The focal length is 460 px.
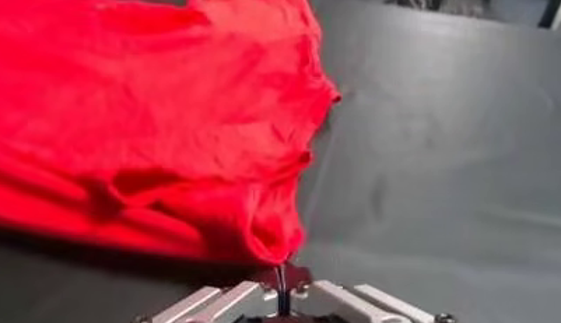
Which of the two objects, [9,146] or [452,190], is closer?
[9,146]

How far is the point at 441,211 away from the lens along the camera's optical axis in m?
0.31

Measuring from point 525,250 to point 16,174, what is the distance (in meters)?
0.31

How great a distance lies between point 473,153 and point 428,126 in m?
0.04

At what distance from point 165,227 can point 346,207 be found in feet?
0.40

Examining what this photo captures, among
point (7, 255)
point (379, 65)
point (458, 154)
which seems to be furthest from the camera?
point (379, 65)

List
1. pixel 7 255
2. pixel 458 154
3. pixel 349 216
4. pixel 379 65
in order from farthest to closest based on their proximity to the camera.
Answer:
pixel 379 65 → pixel 458 154 → pixel 349 216 → pixel 7 255

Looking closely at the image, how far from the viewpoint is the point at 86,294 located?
0.783 ft

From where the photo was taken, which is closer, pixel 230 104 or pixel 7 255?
pixel 7 255

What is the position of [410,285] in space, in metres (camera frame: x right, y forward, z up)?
(0.072, 0.260, -0.069)

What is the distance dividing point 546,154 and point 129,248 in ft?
1.04

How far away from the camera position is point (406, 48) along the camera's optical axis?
495 millimetres

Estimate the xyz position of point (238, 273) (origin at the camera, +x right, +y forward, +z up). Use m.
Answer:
(-0.024, 0.264, -0.065)

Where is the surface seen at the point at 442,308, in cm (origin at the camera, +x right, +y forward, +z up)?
(8.7, 25.1, -7.9)

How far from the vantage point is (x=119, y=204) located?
0.25 metres

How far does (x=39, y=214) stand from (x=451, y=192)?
264 millimetres

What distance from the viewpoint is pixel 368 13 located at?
558mm

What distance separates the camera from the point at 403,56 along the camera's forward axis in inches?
18.88

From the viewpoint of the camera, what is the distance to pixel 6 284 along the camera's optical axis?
0.24 m

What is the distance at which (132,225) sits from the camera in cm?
24.5

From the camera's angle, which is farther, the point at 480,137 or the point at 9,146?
the point at 480,137

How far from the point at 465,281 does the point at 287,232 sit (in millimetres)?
104

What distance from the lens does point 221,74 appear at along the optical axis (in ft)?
1.21
